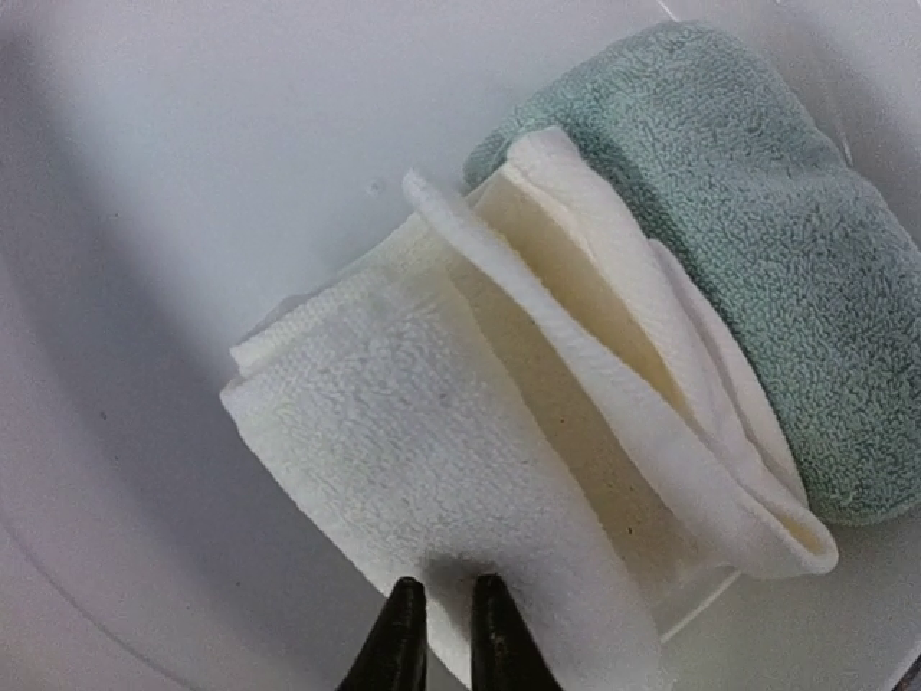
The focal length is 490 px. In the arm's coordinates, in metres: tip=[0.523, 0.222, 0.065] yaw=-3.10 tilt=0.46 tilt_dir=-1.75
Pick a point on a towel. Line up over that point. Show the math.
Towel: at (797, 252)
Going straight down, the gripper lands at: (448, 597)
Error right in the picture ≈ 0.074 m
Error up in the picture ≈ 0.071 m
Picture right, in the arm's axes = (cos(yaw), sin(yaw)) = (cos(-3.10), sin(-3.10)) = (-0.999, -0.042)
Picture up, in the arm's axes = (-sin(yaw), cos(yaw)) = (0.042, -0.999)
Move = error right × picture right + error up × picture up = 0.074 × (-0.999, -0.042) + 0.071 × (0.042, -0.999) = (-0.071, -0.074) m
New position = tip + move = (0.523, 0.222) + (-0.071, -0.074) = (0.452, 0.148) m
Distance to move = √((-0.071)² + (-0.074)²) = 0.103 m
Lined up already (within 0.02 m)? 0.103 ≥ 0.02, so no
